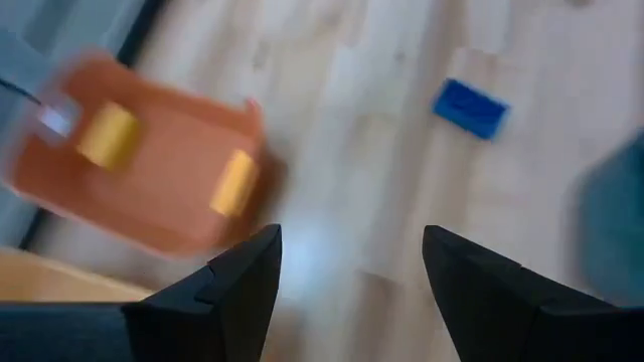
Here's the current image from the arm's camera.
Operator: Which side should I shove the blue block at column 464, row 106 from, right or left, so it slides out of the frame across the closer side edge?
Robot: Left
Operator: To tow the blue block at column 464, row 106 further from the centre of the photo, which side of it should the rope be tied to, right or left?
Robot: Right
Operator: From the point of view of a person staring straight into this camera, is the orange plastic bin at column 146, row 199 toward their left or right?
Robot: Right
